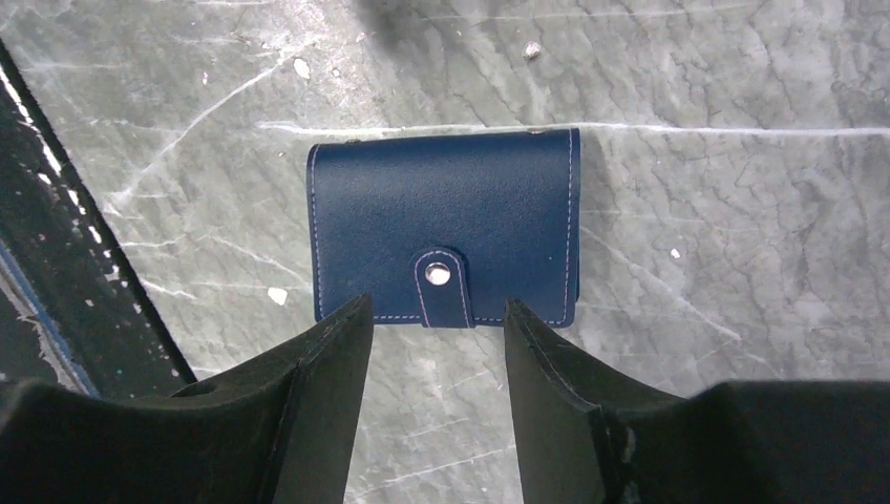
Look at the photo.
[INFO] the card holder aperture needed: 10.4 cm.
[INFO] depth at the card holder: 17.3 cm.
